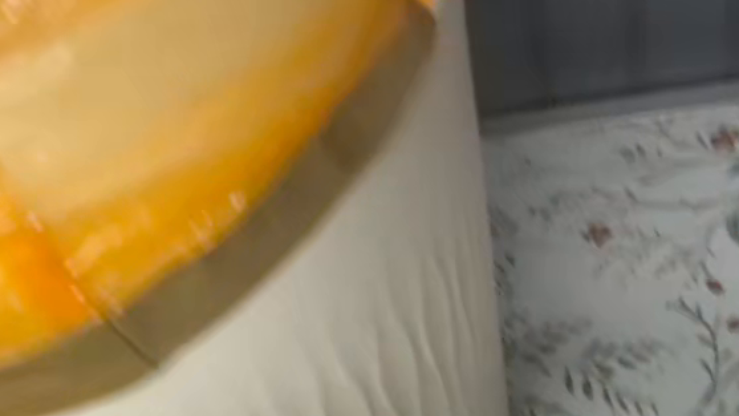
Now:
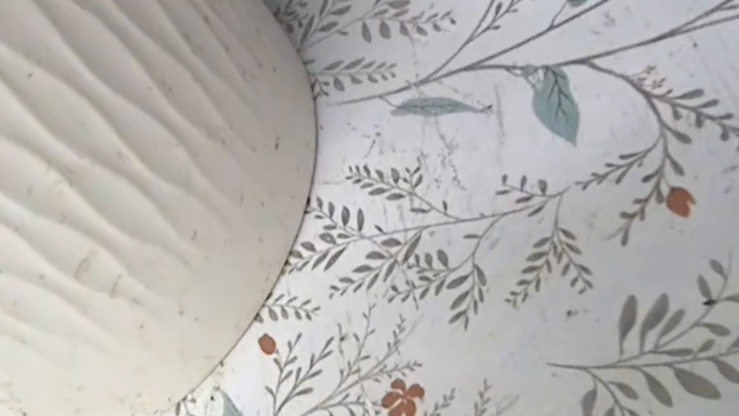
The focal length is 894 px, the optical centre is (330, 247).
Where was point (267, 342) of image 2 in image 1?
out of view
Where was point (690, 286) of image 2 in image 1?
out of view
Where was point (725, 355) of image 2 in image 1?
out of view
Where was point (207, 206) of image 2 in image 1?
out of view
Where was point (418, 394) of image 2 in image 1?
out of view
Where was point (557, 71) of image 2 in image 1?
out of view
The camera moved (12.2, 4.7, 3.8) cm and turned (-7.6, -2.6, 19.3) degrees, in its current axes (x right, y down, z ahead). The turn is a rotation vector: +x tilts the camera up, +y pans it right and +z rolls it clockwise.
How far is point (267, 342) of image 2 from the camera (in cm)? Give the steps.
In image 1: out of view, so can't triangulate
Estimated depth ≈ 34.2 cm
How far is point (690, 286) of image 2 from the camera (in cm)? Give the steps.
In image 1: out of view, so can't triangulate
Estimated depth ≈ 26.9 cm
